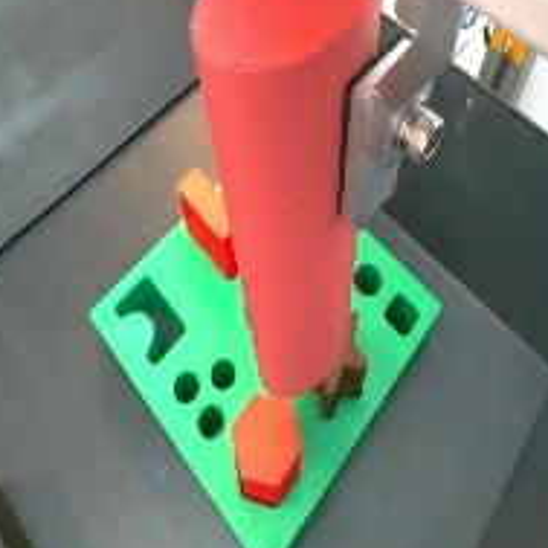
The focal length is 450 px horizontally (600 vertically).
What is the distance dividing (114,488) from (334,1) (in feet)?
1.284

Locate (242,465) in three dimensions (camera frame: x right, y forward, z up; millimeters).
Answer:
(-21, 316, -97)

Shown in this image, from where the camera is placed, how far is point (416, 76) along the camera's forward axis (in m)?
0.104

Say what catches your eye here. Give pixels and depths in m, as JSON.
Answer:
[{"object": "board", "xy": [160, 331], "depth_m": 0.451}, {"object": "red hexagonal peg", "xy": [271, 447], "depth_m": 0.319}]

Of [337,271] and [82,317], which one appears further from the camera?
[82,317]

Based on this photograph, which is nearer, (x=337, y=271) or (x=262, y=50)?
(x=262, y=50)

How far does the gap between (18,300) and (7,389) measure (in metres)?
0.073

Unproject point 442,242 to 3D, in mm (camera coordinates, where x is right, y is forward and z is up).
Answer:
(180, 476, 26)

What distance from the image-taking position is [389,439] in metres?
0.419

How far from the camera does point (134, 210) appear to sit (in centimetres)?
52.2

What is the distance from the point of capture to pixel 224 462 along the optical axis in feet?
1.202

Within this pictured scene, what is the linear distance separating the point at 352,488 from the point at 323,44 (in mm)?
360

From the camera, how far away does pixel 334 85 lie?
107 mm

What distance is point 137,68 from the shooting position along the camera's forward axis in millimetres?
556

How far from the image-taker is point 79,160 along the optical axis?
20.87 inches

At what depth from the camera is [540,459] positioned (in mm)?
394

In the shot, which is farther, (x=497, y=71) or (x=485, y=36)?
(x=485, y=36)

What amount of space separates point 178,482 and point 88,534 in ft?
0.256
